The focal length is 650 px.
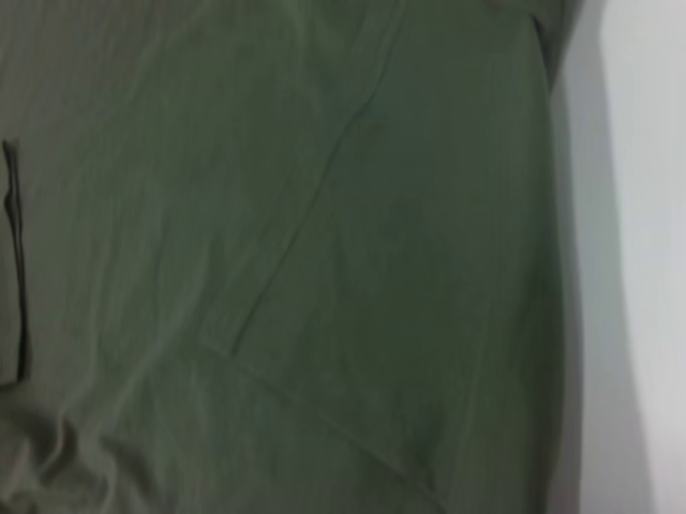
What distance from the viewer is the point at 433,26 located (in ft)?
0.896

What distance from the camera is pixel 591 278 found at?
214 mm

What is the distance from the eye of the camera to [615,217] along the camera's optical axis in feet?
0.703

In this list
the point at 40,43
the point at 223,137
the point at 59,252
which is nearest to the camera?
the point at 223,137

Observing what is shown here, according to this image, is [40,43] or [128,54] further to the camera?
[40,43]

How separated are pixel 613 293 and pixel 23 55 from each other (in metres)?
0.487

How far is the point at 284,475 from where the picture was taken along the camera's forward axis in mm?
259

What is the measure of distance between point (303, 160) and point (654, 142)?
5.78 inches

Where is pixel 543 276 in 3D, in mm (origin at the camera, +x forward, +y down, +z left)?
(222, 6, -66)

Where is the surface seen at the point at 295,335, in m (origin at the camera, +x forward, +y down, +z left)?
(0.273, 0.033, 0.023)

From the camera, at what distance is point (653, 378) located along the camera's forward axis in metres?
0.196

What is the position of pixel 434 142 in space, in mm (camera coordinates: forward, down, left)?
(259, -46, -34)

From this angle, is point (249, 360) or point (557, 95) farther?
point (249, 360)

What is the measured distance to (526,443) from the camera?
21.1 centimetres

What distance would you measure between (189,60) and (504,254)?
0.232m

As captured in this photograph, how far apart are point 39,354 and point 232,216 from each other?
0.167 metres

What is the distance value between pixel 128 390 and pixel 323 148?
0.157m

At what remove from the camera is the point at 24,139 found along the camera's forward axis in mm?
477

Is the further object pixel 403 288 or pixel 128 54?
pixel 128 54

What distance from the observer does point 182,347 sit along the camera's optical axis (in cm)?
31.2

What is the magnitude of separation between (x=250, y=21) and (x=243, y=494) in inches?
9.33

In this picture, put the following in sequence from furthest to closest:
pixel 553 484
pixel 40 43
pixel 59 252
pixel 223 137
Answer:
pixel 40 43 > pixel 59 252 > pixel 223 137 > pixel 553 484

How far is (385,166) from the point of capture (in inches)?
10.62
